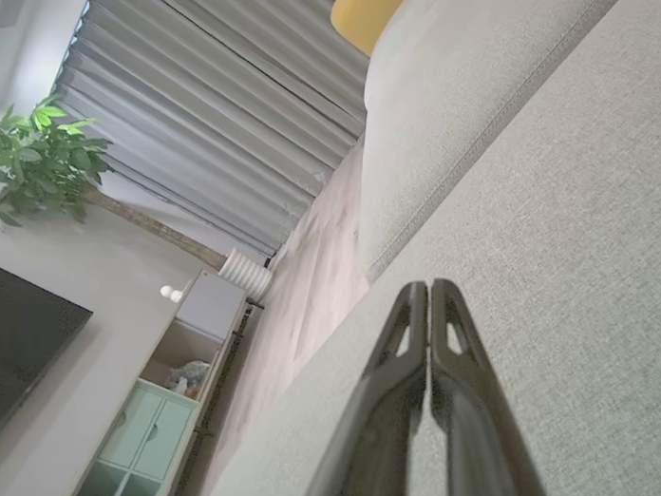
Is point (261, 478) more than 100 centimeters from where the picture was taken? Answer yes or no. Answer: No
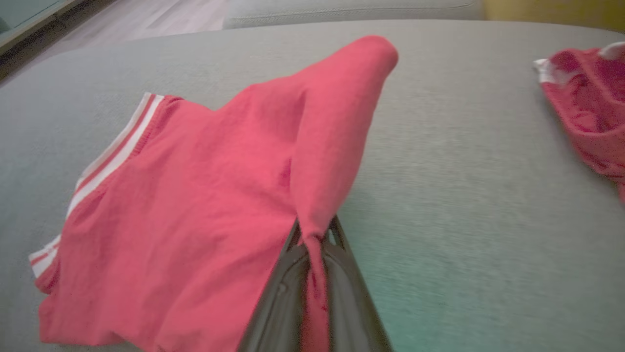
Is point (202, 45) more than 64 centimeters from where the picture was taken? Answer yes or no. Answer: No
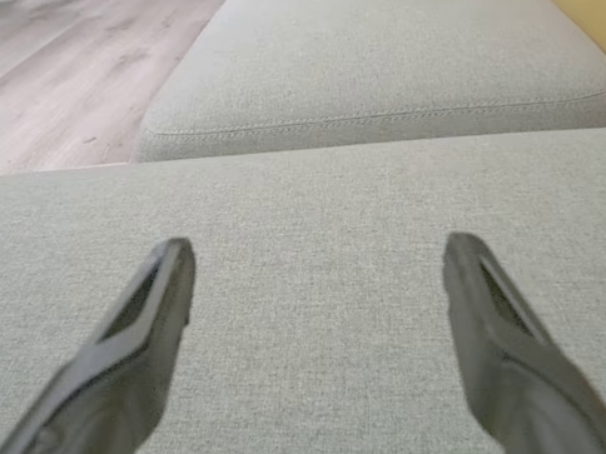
Is point (227, 400) more than 57 centimeters from where the picture was taken? Answer yes or no. Answer: No
